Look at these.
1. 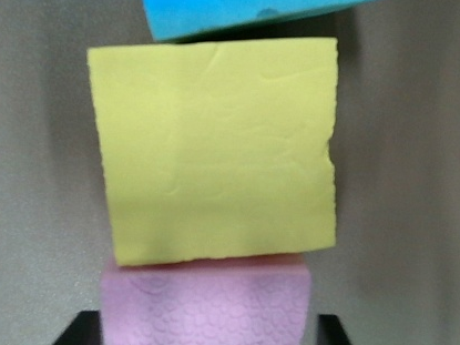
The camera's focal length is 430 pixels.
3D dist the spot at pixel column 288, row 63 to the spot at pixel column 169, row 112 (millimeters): 33
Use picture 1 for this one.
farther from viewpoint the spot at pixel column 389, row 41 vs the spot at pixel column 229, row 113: spot at pixel column 389, row 41
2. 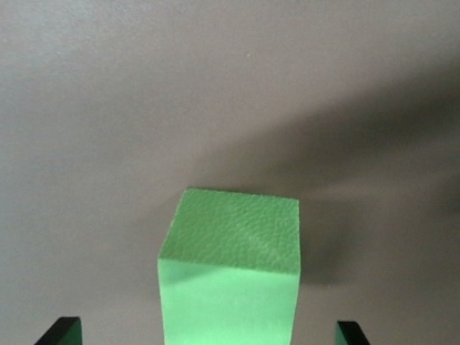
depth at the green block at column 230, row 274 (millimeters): 183
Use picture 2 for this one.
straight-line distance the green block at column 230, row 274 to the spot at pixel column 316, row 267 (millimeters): 82
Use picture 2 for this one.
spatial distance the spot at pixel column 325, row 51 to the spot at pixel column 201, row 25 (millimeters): 56
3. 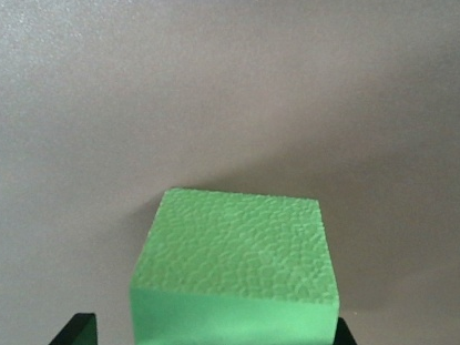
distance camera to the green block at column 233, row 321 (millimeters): 127
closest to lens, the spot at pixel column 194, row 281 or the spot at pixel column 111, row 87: spot at pixel column 194, row 281
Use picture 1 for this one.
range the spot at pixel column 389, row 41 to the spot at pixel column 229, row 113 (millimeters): 93
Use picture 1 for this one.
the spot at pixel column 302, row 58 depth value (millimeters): 112
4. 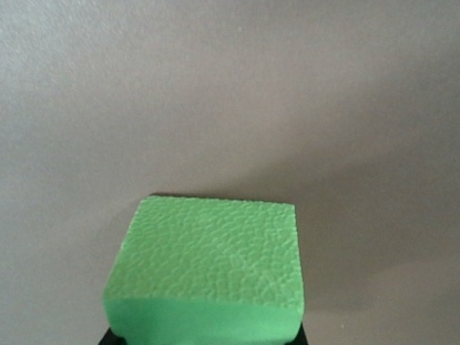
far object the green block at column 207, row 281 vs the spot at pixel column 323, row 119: spot at pixel column 323, row 119
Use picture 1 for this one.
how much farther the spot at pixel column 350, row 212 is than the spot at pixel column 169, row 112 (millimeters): 77
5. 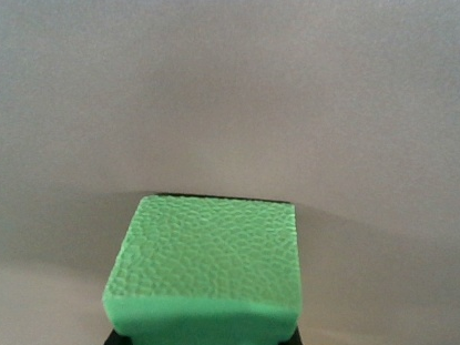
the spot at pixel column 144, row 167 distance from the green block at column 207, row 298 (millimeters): 67
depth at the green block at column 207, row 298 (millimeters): 127
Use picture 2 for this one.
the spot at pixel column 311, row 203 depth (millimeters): 228
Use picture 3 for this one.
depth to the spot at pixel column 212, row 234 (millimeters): 148
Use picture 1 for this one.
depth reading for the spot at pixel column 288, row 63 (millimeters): 112
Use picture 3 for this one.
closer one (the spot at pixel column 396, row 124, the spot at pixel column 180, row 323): spot at pixel column 180, row 323
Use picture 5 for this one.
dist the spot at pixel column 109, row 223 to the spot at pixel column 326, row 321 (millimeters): 111
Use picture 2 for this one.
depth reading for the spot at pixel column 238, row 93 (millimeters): 205
